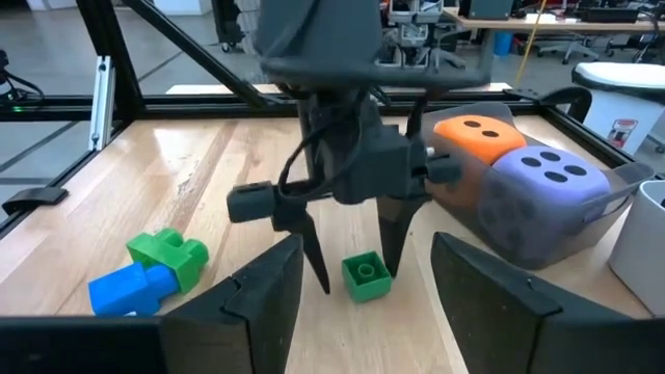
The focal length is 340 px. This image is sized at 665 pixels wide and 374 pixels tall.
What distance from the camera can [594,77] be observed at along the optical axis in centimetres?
164.5

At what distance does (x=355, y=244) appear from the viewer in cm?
33.4

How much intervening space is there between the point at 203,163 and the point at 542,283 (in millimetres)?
456

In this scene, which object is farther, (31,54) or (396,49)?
(31,54)

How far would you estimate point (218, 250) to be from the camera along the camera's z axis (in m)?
0.327

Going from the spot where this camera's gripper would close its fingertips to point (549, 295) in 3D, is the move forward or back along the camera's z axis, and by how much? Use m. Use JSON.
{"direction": "back", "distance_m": 0.045}

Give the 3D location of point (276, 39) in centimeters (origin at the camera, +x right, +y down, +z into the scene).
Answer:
(-2.7, -7.1, 16.0)

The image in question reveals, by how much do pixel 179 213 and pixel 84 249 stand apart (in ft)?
0.302

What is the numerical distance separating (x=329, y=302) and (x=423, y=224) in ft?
0.458

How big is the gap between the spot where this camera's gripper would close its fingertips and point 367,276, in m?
0.177

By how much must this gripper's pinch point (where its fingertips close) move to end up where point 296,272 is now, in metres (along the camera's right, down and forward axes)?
(-0.021, 0.004, -0.018)

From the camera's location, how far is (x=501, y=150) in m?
0.323

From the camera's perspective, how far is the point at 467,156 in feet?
1.082

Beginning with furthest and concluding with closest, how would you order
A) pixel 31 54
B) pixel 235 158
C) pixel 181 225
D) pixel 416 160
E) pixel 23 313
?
pixel 31 54, pixel 235 158, pixel 181 225, pixel 23 313, pixel 416 160

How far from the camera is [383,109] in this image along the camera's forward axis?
0.591 meters

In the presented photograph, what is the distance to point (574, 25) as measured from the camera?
74.60 inches

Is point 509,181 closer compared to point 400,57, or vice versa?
point 509,181

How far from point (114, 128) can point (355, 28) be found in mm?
538

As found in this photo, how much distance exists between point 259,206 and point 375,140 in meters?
0.089

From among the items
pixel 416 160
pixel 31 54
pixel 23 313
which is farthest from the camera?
pixel 31 54

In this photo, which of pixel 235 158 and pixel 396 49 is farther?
pixel 396 49

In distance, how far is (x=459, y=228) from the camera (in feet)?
1.163

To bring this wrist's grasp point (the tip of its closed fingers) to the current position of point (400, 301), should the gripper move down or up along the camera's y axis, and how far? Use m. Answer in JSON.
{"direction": "down", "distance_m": 0.075}

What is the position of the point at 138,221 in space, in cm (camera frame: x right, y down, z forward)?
(-21.2, 3.5, 36.2)

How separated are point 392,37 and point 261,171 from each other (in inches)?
75.89

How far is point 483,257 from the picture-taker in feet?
0.275

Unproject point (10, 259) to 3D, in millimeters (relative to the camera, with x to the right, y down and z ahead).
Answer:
(-308, 67, 317)
